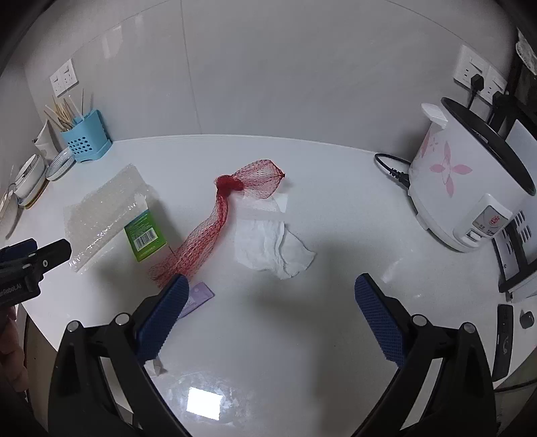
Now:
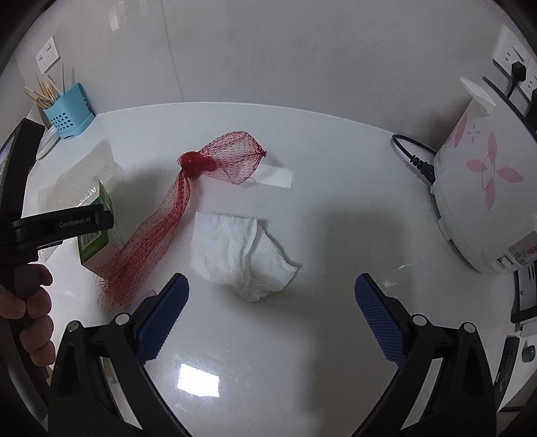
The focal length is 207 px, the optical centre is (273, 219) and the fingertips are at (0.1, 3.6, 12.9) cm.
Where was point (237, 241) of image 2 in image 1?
[271, 238]
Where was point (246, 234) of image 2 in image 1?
[277, 232]
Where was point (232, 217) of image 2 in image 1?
[266, 221]
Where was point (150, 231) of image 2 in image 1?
[202, 234]
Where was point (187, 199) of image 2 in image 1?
[227, 210]
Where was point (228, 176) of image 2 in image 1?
[258, 192]
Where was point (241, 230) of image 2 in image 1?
[274, 229]
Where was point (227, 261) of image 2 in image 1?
[263, 253]
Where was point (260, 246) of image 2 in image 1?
[286, 241]
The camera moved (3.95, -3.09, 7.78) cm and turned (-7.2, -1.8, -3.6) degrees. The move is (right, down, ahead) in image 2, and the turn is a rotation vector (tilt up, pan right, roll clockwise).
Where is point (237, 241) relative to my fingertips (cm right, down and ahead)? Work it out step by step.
Match in image 1: (271, 238)
Lens distortion: small
With the camera's turn undone = (271, 238) rotated by (7.2, 1.8, 3.6) degrees = (277, 212)
Parallax in x = 277 - 237 = 40 px
Pixels from centre = 277 - 273 = 4 px
Depth = (focal length · move right - pixels from centre · move ahead) / parallax = (207 · 3.95 - 4 · 7.78) / 40 = (817.65 - 31.12) / 40 = 786.53 / 40 = 19.7 cm
Right of the camera = (x - centre x) · depth / focal length = (237 - 273) · 19.7 / 207 = -3.4 cm
Down from the camera = (y - centre y) · depth / focal length = (241 - 219) · 19.7 / 207 = 2.1 cm
Offset = (right, down, depth) - fingertips = (-3.4, 2.1, 19.7) - (0.1, 3.6, 12.9) = (-3.5, -1.5, 6.8) cm
Between the fingers? no
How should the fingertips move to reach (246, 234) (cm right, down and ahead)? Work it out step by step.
Match in image 1: (277, 232)
Lens distortion: small
With the camera's turn undone = (277, 232) rotated by (7.2, 1.8, 3.6) degrees = (284, 206)
Parallax in x = 284 - 246 = 38 px
Pixels from centre = 284 - 273 = 11 px
Depth = (focal length · move right - pixels from centre · move ahead) / parallax = (207 · 3.95 - 11 · 7.78) / 38 = (817.65 - 85.58) / 38 = 732.07 / 38 = 19.3 cm
Right of the camera = (x - centre x) · depth / focal length = (246 - 273) · 19.3 / 207 = -2.5 cm
Down from the camera = (y - centre y) · depth / focal length = (234 - 219) · 19.3 / 207 = 1.4 cm
Offset = (right, down, depth) - fingertips = (-2.5, 1.4, 19.3) - (0.1, 3.6, 12.9) = (-2.6, -2.2, 6.4) cm
Between the fingers? no
